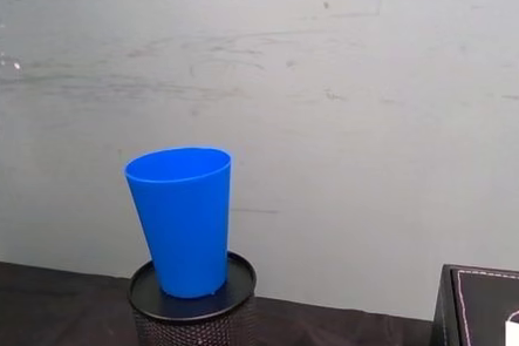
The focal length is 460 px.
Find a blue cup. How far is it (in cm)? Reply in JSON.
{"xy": [179, 185], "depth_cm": 24.4}
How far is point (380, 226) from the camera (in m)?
0.695
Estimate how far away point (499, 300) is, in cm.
27.1
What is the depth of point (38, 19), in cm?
69.5
